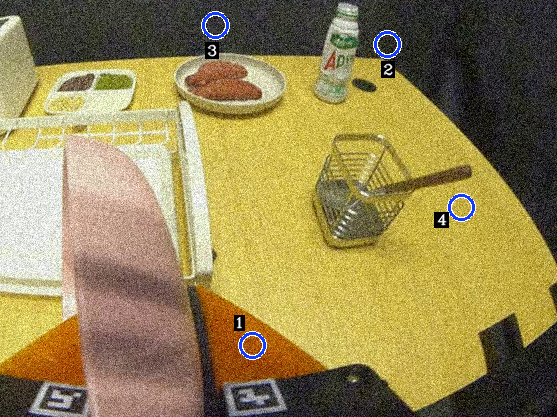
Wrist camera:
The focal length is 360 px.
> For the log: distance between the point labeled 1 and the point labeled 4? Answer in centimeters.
Around 42.5 centimeters, point to point.
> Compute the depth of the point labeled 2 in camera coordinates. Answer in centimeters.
About 85.1 centimeters from the camera.
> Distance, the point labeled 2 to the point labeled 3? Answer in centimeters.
About 47.8 centimeters, straight-line.
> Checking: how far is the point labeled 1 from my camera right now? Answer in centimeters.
Depth: 10.7 centimeters.
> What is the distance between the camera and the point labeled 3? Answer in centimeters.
Close to 68.6 centimeters.
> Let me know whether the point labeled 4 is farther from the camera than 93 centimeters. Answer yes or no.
no
